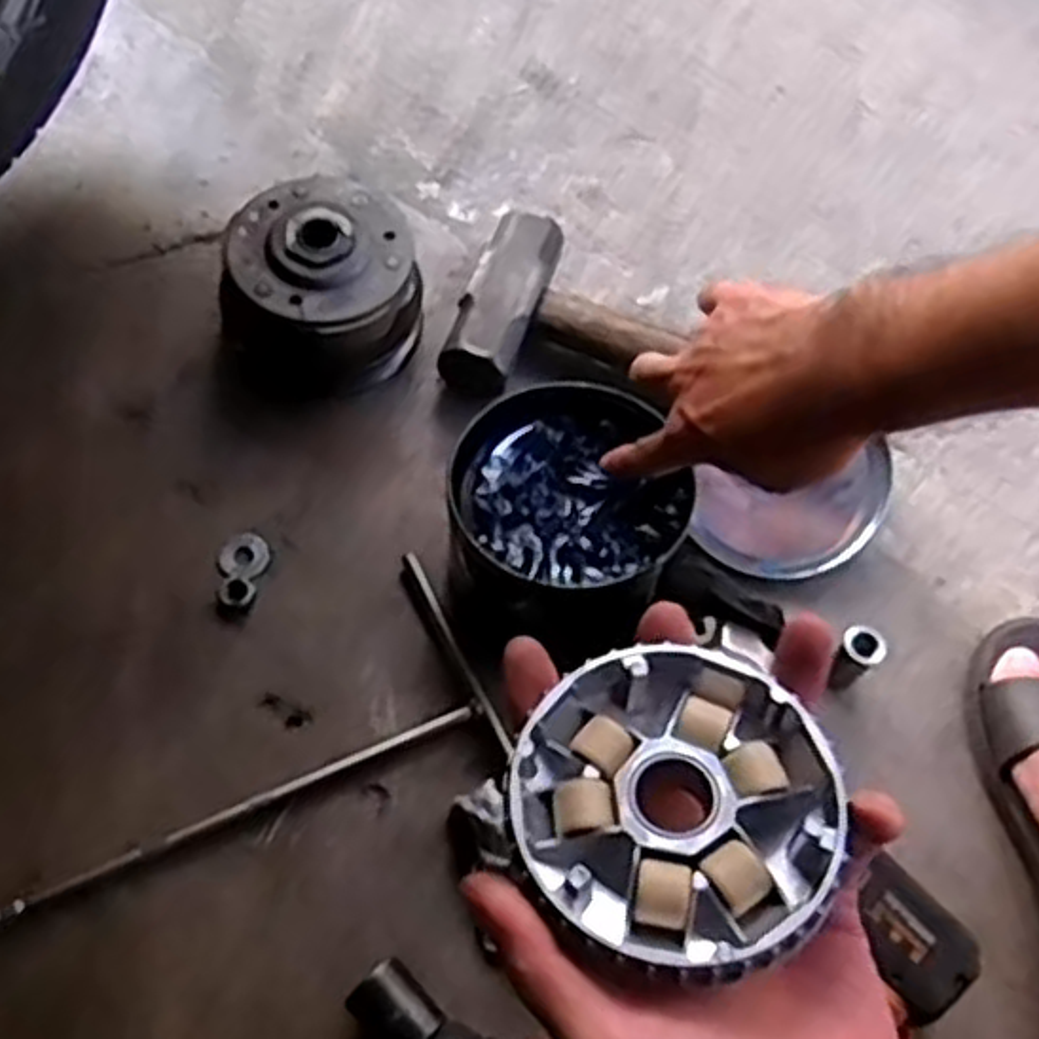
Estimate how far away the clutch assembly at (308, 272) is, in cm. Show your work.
Opposite edges: (320, 175), (320, 394)
Physical size ≈ 13.3 cm
Size in the image = 394 − 175 = 219 px
Focal length ≈ 1110 px
Depth = focal length × physical size / size in the image = 1110 × 13.3 / 219 = 67.4 cm
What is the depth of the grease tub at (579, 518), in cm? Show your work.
Opposite edges: (569, 380), (569, 630)
Physical size ≈ 13.6 cm
Size in the image = 630 − 380 = 250 px
Depth = focal length × physical size / size in the image = 1110 × 13.6 / 250 = 60.4 cm
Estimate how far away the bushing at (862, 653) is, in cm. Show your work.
Opposite edges: (848, 627), (848, 687)
Physical size ≈ 3.3 cm
Size in the image = 687 − 627 = 60 px
Depth = focal length × physical size / size in the image = 1110 × 3.3 / 60 = 61.0 cm
